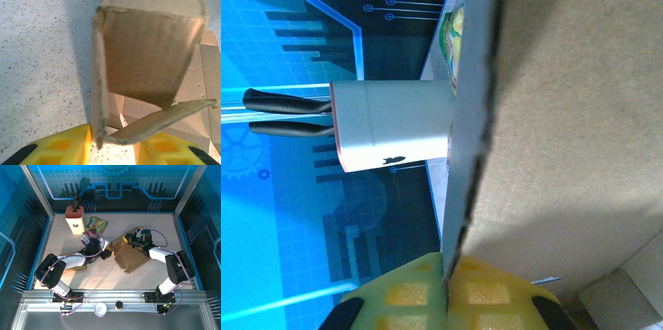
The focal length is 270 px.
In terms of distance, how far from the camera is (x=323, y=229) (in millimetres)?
708

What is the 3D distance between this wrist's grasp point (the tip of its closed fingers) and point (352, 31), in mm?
565

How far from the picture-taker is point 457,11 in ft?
1.03

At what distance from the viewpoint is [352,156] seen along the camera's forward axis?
406 millimetres

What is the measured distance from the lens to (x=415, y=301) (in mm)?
66

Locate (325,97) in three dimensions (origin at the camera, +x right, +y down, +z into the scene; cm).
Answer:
(-32.1, -19.4, 73.6)

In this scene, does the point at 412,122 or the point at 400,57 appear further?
the point at 400,57

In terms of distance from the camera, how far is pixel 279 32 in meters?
0.50

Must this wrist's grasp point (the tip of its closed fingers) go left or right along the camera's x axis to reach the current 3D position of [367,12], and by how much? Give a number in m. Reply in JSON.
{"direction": "left", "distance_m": 0.141}

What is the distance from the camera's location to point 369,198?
75.4cm

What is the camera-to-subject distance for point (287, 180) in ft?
2.33

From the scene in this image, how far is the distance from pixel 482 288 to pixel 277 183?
0.77m

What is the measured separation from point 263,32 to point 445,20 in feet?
1.16

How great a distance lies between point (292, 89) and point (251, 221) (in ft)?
1.16

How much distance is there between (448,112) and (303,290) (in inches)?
22.82

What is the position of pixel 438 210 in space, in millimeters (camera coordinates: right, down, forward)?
(-11, 112, 707)

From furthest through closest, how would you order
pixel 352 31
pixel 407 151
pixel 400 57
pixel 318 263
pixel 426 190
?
1. pixel 426 190
2. pixel 318 263
3. pixel 400 57
4. pixel 352 31
5. pixel 407 151

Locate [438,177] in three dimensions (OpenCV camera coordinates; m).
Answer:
(-0.012, 0.023, 0.665)

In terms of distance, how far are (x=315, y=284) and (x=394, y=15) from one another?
0.65 m

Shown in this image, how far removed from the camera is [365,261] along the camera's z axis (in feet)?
2.35

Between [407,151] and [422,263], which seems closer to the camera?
[422,263]

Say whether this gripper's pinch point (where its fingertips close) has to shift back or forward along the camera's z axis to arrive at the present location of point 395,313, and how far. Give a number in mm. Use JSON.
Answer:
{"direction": "back", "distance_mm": 34}

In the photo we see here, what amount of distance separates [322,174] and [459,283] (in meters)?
0.74

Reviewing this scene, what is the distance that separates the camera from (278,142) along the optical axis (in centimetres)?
72.4

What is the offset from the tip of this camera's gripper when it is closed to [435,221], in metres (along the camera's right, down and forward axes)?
(-0.025, 0.123, 0.694)

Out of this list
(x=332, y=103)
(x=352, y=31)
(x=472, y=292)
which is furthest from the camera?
(x=352, y=31)

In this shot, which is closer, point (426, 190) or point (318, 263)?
point (318, 263)
